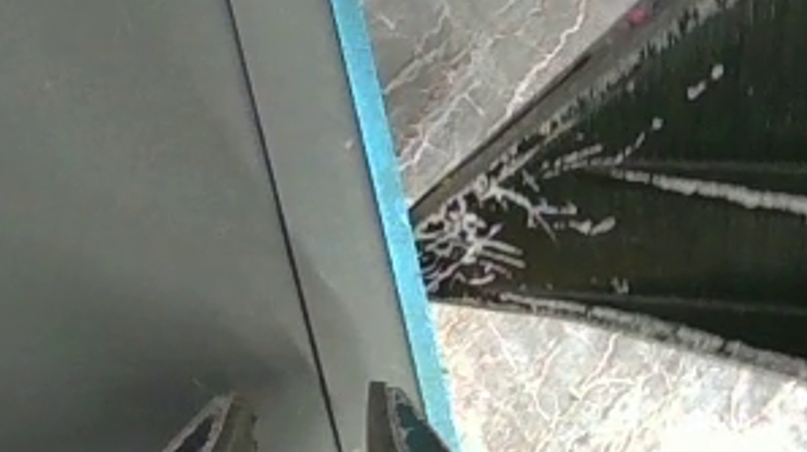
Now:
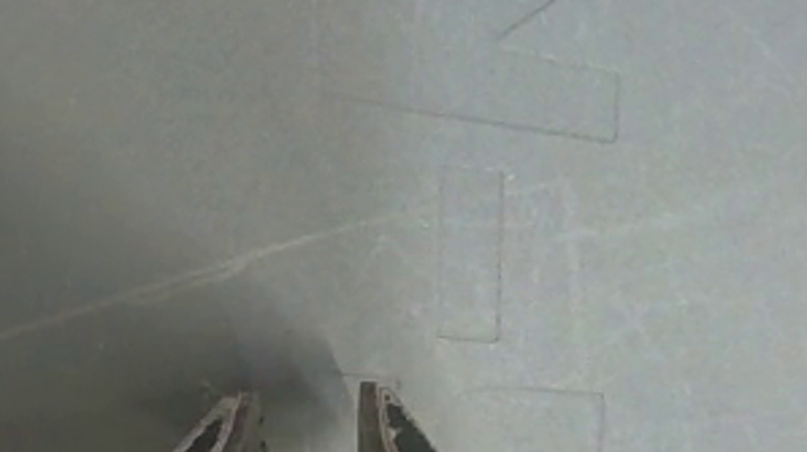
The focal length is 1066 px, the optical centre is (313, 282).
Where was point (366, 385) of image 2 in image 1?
moved
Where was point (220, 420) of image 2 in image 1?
on the gripper
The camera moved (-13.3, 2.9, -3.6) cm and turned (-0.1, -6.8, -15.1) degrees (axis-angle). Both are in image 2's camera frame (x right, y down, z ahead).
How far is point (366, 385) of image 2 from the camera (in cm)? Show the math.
Same point in image 1: it moved, so can't triangulate
Depth by eye: about 15.2 cm
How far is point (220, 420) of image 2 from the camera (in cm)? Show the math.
Same point in image 1: it moves with the camera, so can't triangulate
Depth by eye: about 13.4 cm
